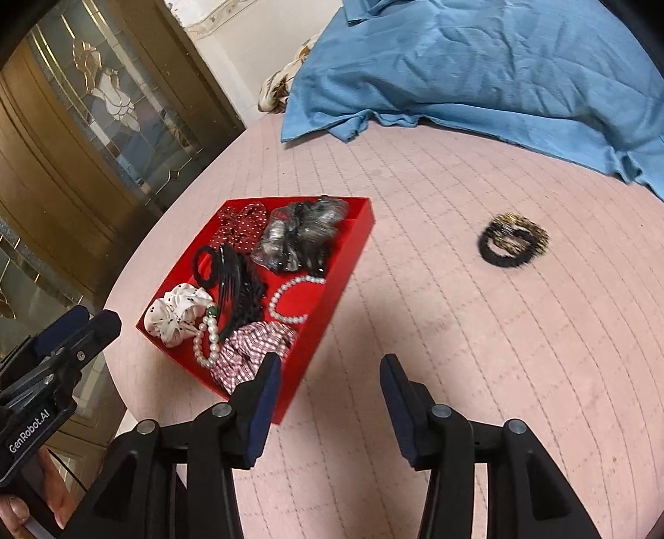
Please tell me the depth of the surface at [247, 456] as seen from the camera.
A) 17.1 cm B) 29.3 cm C) 5.9 cm D) 10.0 cm

C) 5.9 cm

How far away from the viewer does the surface at [200, 166] sit?
A) 97.3 cm B) 48.0 cm

A) 97.3 cm

Tell me the distance from the viewpoint to the surface at [503, 353].
A) 11.4 cm B) 16.6 cm

B) 16.6 cm

So which is further, the surface at [198, 354] or the surface at [339, 167]?
A) the surface at [339, 167] B) the surface at [198, 354]

A) the surface at [339, 167]

Tell me the distance between the surface at [198, 354] and the surface at [396, 244].
A) 12.6 cm B) 6.7 cm C) 23.6 cm

C) 23.6 cm

How far away does the surface at [396, 244] sit from the point where this was shot?
A) 26.6 cm B) 51.8 cm

A) 26.6 cm

dist the surface at [503, 353] to the surface at [472, 351]?
A) 4.6 cm B) 2.7 cm C) 8.0 cm

B) 2.7 cm

